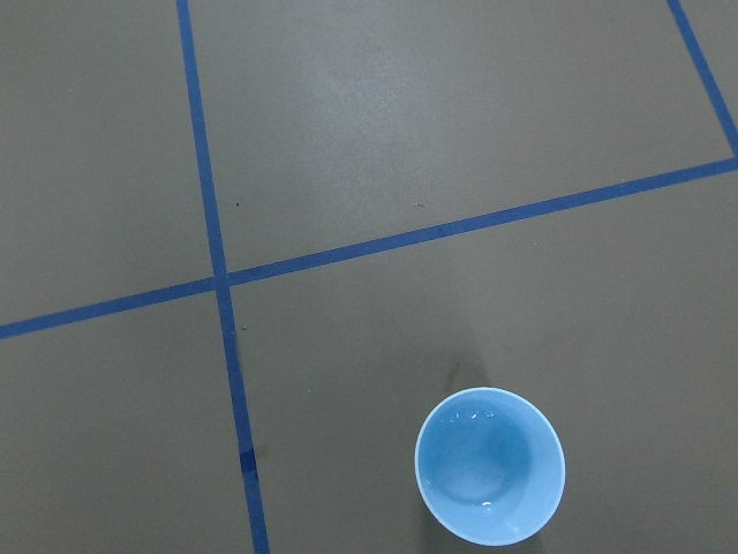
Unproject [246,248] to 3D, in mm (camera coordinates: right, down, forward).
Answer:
(-92, -20, 398)

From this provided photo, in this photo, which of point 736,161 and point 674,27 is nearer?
point 736,161

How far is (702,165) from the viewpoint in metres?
0.401

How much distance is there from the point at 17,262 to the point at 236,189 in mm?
174

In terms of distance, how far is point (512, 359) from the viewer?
1.213 feet

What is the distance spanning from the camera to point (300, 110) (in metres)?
0.426

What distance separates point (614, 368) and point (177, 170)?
35.5cm

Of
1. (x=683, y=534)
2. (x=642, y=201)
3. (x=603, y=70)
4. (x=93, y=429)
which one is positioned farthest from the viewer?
(x=603, y=70)

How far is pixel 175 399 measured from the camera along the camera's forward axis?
1.217ft

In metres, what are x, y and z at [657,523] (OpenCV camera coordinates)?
(0.185, 0.159, 0.340)

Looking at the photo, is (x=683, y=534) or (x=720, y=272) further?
(x=720, y=272)

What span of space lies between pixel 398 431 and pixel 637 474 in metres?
0.158

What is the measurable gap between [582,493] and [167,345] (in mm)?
300

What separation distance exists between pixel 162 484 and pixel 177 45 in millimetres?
346

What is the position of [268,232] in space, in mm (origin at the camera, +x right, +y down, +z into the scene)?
(-76, -32, 401)

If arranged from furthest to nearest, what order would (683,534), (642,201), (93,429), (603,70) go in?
(603,70)
(642,201)
(93,429)
(683,534)

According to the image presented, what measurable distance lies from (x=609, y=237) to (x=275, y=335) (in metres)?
0.254

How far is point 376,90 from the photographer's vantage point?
0.428 m

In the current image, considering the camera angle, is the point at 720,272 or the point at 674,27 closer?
the point at 720,272

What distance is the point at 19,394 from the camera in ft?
1.235

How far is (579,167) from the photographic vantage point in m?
0.404

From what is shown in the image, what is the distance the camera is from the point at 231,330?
1.255ft

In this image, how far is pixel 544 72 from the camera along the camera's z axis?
42.6 cm
